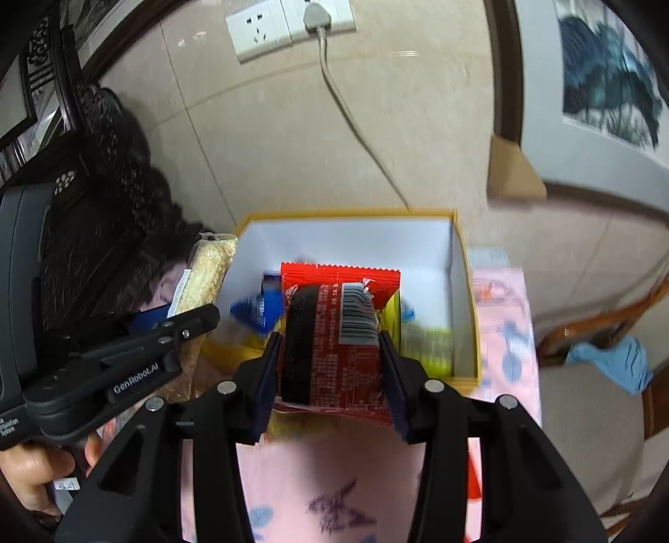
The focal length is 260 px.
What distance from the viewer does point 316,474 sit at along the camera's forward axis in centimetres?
22.6

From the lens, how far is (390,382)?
8.8 centimetres

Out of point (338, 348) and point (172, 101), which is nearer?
point (338, 348)

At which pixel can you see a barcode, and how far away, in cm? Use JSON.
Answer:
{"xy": [359, 317], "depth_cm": 11.2}

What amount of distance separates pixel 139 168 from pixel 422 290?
52.5 centimetres

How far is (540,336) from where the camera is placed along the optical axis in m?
0.583

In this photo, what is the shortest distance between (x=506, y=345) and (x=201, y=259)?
369mm

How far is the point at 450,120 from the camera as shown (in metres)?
0.280

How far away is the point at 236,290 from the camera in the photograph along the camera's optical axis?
15.00 inches

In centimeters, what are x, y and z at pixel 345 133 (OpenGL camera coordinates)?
(1.9, 20.2, -33.2)

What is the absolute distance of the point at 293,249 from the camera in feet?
1.432

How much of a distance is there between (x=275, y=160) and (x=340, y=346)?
0.365 metres

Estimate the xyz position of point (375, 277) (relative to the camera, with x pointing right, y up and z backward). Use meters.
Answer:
(0.021, -0.002, -0.127)

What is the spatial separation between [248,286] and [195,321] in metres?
0.273

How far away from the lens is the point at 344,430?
0.854ft

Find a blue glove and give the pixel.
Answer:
(615, 359)

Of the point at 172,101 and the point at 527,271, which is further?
the point at 527,271

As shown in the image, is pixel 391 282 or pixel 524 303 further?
pixel 524 303

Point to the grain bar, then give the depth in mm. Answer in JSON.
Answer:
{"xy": [208, 272], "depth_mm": 175}

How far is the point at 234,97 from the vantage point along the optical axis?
0.307 m
